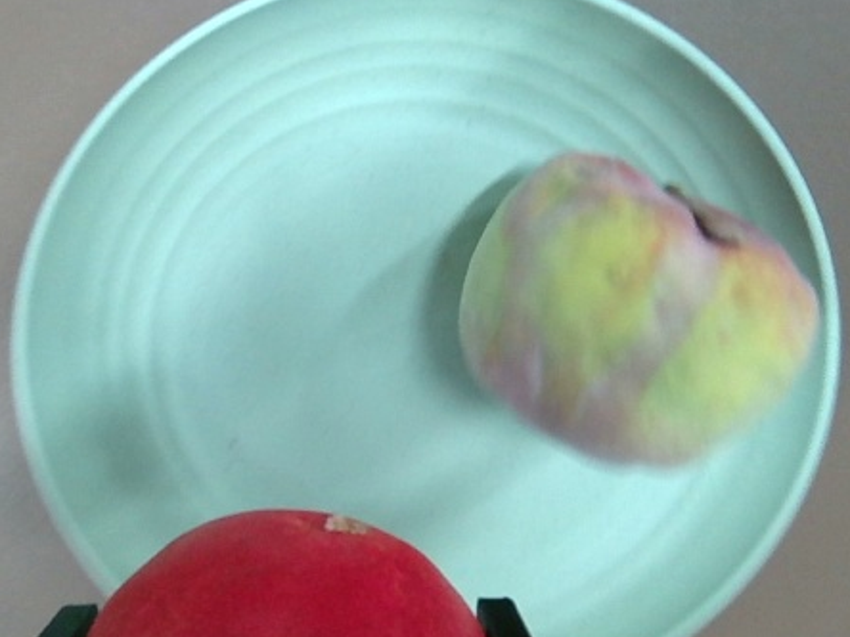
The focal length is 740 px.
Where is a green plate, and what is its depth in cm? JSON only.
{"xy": [259, 226], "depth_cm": 21.9}
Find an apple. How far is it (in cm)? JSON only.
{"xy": [636, 320], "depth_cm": 15.2}
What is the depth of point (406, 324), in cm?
22.6
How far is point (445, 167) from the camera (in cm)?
21.1
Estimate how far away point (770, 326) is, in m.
0.15
